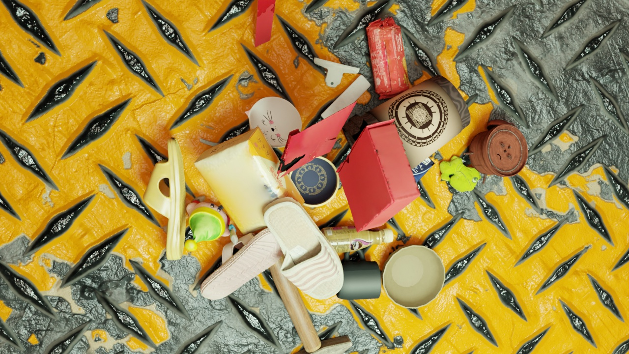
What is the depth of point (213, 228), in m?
0.90
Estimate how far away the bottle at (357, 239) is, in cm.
103.6
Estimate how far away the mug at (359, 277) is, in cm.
104.0
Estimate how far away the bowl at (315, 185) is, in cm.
100.3
